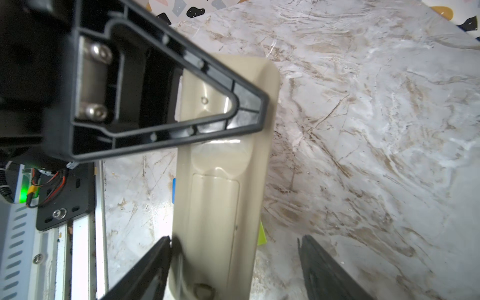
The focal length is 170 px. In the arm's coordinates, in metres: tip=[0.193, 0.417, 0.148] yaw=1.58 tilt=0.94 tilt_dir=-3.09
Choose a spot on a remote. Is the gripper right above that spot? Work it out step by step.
Remote: at (220, 202)
Going straight down, the gripper lands at: (234, 244)
Offset right in the picture: about -0.004 m
Offset up in the picture: about 0.017 m
Picture right, in the arm's axes = (cos(yaw), sin(yaw)) = (cos(1.58), sin(1.58)) = (-0.009, 1.000)
Picture up, in the arm's axes = (-sin(yaw), cos(yaw)) = (-1.000, -0.009)
Move = offset right * picture right + offset up * picture up = -0.004 * (-0.009, 1.000) + 0.017 * (-1.000, -0.009) = (-0.017, -0.004) m
Target = tip + move = (0.193, 0.417) + (-0.017, -0.004) = (0.176, 0.413) m
Length of the move = sqrt((-0.017)^2 + (-0.004)^2) = 0.017 m
Lined up (within 0.02 m)? 0.017 < 0.02, so yes
